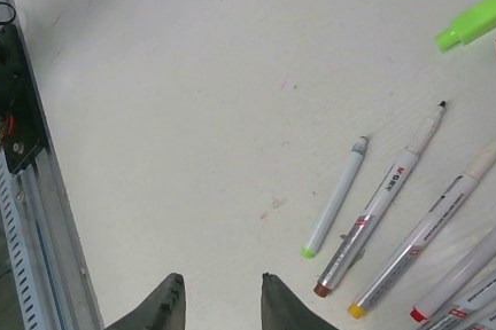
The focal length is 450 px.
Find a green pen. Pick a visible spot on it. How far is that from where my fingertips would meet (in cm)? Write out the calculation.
Where the fingertips would meet: at (223, 284), depth ≈ 14.9 cm
Green pen: at (487, 15), depth ≈ 23.0 cm
Ahead = object depth − fingertip depth = 23.0 − 14.9 = 8.1 cm
Right of the fingertips ≈ 13.7 cm
Down from the fingertips ≈ -13.0 cm
Total distance = √(ahead² + right² + down²) = √(8.1² + 13.7² + (-13.0)²) = 20.5 cm
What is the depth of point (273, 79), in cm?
31.9
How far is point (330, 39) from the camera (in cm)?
29.5
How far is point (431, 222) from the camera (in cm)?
24.1
